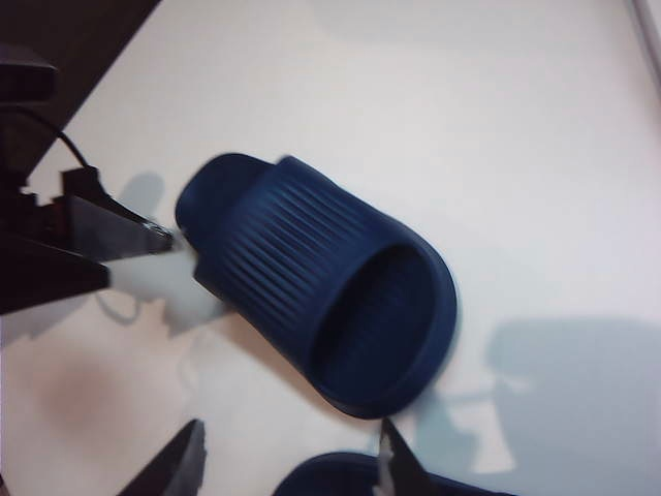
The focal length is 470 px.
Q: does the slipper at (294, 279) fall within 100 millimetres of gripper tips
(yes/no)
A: no
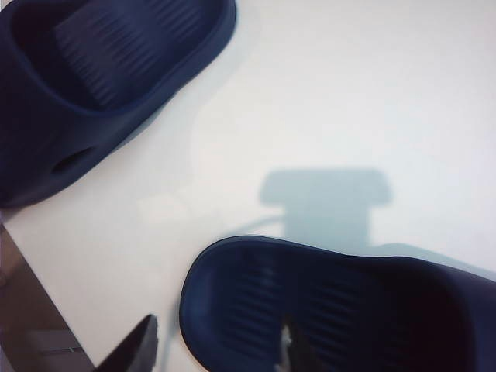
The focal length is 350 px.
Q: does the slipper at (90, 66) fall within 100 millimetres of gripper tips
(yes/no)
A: no
